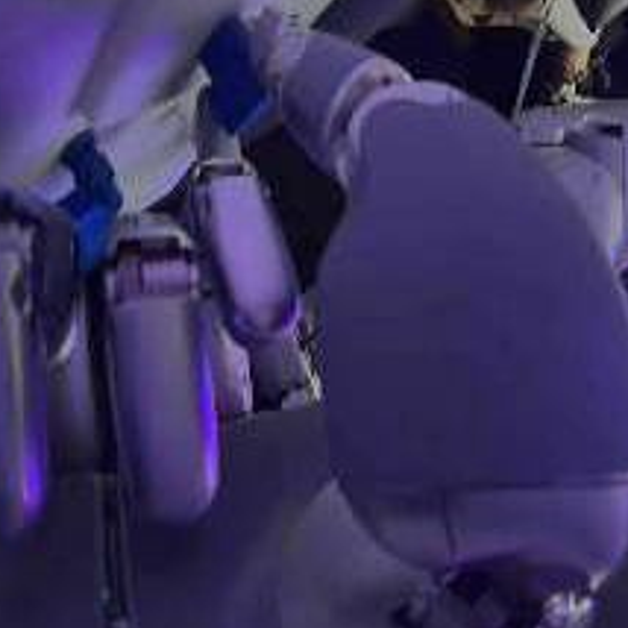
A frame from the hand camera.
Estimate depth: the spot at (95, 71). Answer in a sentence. In this image, the depth of the spot at (95, 71) is roughly 0.091 meters.
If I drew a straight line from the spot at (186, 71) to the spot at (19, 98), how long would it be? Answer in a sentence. The distance from the spot at (186, 71) to the spot at (19, 98) is 0.069 meters.
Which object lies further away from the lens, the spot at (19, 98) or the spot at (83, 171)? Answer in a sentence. Of the spot at (19, 98) and the spot at (83, 171), the one farther from the camera is the spot at (83, 171).
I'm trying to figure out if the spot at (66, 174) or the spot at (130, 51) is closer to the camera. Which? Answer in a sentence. Of the spot at (66, 174) and the spot at (130, 51), the lower depth value goes to the spot at (130, 51).
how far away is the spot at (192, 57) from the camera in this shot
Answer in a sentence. The camera sees the spot at (192, 57) at a depth of 0.125 meters.
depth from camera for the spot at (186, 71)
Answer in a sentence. Measured from the camera, the spot at (186, 71) is 0.131 meters away.
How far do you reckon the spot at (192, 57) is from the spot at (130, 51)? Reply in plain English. Straight-line distance, the spot at (192, 57) to the spot at (130, 51): 0.040 meters.
